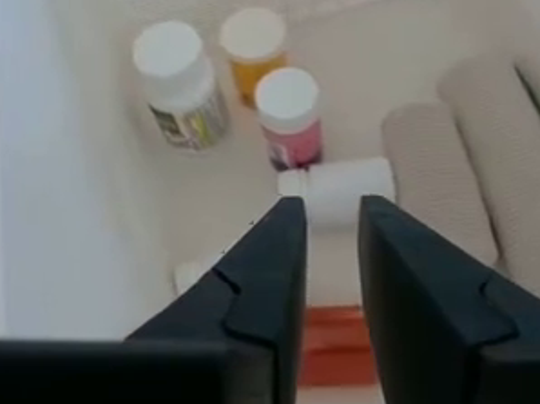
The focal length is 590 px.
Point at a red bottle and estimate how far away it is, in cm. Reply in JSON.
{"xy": [336, 339], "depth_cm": 32.1}
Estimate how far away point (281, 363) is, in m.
0.067
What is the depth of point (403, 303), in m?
0.077
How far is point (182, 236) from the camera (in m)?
0.392
